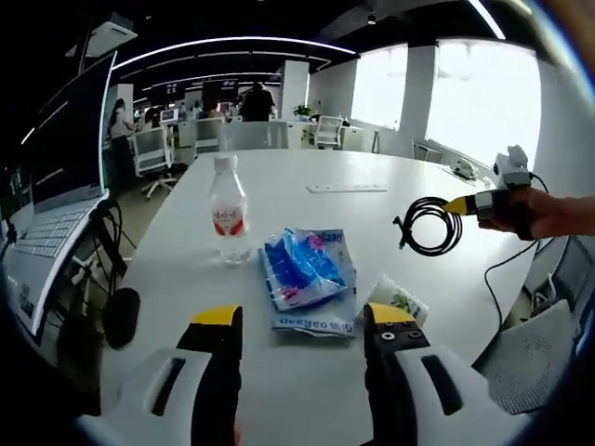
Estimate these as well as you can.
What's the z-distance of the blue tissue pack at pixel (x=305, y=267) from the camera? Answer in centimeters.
27.9
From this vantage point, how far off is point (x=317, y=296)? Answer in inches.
9.5
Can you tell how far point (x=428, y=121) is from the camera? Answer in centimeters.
223.2
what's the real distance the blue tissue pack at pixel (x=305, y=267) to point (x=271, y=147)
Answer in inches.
38.8
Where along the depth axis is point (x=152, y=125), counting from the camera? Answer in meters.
1.672
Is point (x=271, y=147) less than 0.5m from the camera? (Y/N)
N
